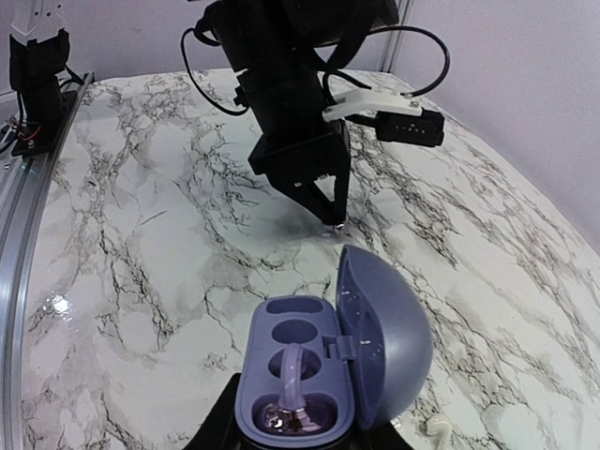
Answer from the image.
Measured from the camera, the surface at (438, 101) is 672 millimeters away.
The surface at (486, 432) is at a depth of 174 millimeters.
From the viewpoint, the surface at (402, 68) is farther than the surface at (31, 160) by approximately 434 millimeters.
From the lens, the surface at (196, 327) is about 213 millimeters away.
Seen from the camera, the surface at (239, 190) lies at a depth of 325 millimeters.
The scene depth at the surface at (452, 101) is 635 millimeters.
The vector from the surface at (239, 190) to the surface at (31, 160) has a length of 287 millimeters.
